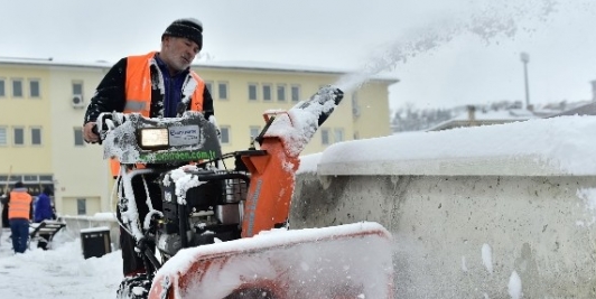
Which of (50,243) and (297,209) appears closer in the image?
(297,209)

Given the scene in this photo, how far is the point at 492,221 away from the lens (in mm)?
2314

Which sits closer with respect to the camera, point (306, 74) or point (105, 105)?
point (105, 105)

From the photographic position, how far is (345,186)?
3.50 m

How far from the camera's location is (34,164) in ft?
115

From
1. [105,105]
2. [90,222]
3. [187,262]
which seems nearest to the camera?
[187,262]

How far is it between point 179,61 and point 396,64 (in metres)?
1.44

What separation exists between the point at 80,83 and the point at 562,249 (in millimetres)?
36957

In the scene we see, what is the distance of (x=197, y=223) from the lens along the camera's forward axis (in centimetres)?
270

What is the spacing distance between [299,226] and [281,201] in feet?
4.94

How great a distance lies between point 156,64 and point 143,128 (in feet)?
2.43

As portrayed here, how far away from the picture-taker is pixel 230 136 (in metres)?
38.5

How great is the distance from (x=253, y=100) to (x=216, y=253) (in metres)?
36.9

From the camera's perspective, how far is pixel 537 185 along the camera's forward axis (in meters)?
2.09

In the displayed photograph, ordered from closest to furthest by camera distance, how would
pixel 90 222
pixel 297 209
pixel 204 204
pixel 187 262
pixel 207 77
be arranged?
pixel 187 262 → pixel 204 204 → pixel 297 209 → pixel 90 222 → pixel 207 77

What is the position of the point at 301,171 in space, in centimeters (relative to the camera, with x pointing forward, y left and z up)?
(399, -3, -15)

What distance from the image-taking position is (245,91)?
38.6 meters

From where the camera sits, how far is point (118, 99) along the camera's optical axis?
3431 millimetres

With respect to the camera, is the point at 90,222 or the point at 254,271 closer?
the point at 254,271

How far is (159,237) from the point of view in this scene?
113 inches

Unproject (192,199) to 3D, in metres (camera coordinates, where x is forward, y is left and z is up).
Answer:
(2.62, 0.46, -0.22)

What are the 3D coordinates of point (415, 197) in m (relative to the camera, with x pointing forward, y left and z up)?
(2.79, -0.54, -0.22)

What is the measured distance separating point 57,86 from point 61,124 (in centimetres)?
232
